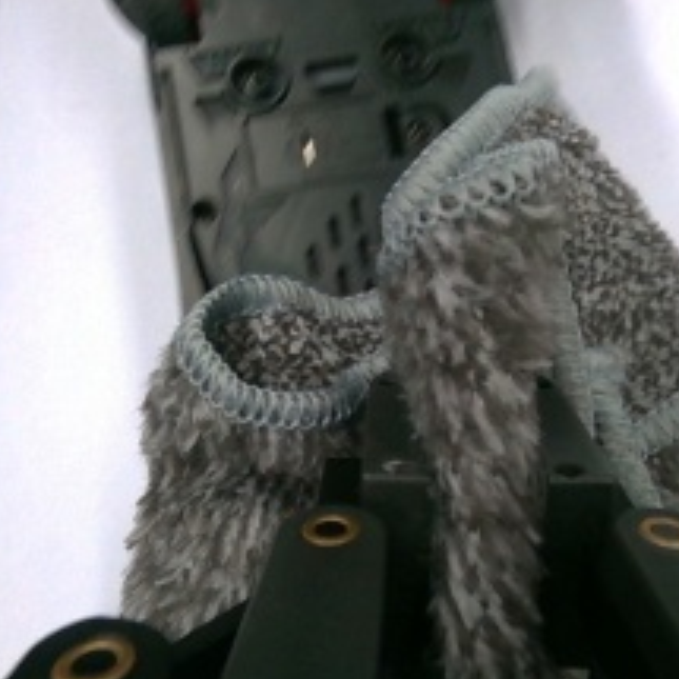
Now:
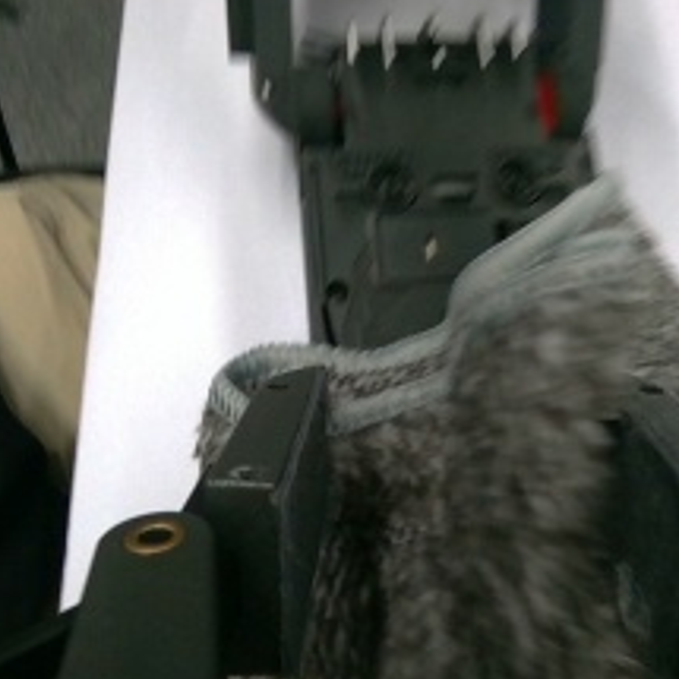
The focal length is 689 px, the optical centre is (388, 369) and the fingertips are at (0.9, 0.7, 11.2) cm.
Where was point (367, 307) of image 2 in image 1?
[239, 226]
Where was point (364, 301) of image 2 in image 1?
[235, 219]
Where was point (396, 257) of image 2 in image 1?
[269, 164]
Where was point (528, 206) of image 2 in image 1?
[422, 85]
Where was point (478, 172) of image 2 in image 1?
[359, 52]
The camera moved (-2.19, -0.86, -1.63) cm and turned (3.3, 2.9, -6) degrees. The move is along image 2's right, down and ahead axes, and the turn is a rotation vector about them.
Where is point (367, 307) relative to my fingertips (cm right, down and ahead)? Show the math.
Same point in image 1: (239, 226)
Lens distortion: small
Corrected for the turn = (239, 226) rotated by (-3.3, -2.9, 6) degrees = (218, 249)
Parallax in x = 218 - 367 = -149 px
Pixels from centre = 218 - 388 = -170 px
Depth = (focal length * move right - pixels from centre * move ahead) / parallax = (689 * (-2.19) - (-170) * (-1.63)) / (-149) = (-1508.91 - 277.1) / (-149) = -1786.01 / (-149) = 12.0 cm
Right of the camera = (x - centre x) * depth / focal length = (367 - 388) * 12.0 / 689 = -0.4 cm
Down from the camera = (y - centre y) * depth / focal length = (307 - 369) * 12.0 / 689 = -1.1 cm
From the fingertips = (right, down, depth) - fingertips = (-0.4, -1.1, 12.0) - (0.9, 0.7, 11.2) = (-1.3, -1.8, 0.8) cm
Between the fingers? maybe
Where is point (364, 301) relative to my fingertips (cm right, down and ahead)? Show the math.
Same point in image 1: (235, 219)
Lens distortion: small
Corrected for the turn = (235, 219) rotated by (-3.3, -2.9, 6) degrees = (215, 242)
Parallax in x = 215 - 364 = -149 px
Pixels from centre = 215 - 388 = -173 px
Depth = (focal length * move right - pixels from centre * move ahead) / parallax = (689 * (-2.19) - (-173) * (-1.63)) / (-149) = (-1508.91 - 281.99) / (-149) = -1790.9 / (-149) = 12.0 cm
Right of the camera = (x - centre x) * depth / focal length = (364 - 388) * 12.0 / 689 = -0.4 cm
Down from the camera = (y - centre y) * depth / focal length = (301 - 369) * 12.0 / 689 = -1.2 cm
From the fingertips = (right, down, depth) - fingertips = (-0.4, -1.2, 12.0) - (0.9, 0.7, 11.2) = (-1.3, -1.9, 0.8) cm
Between the fingers? maybe
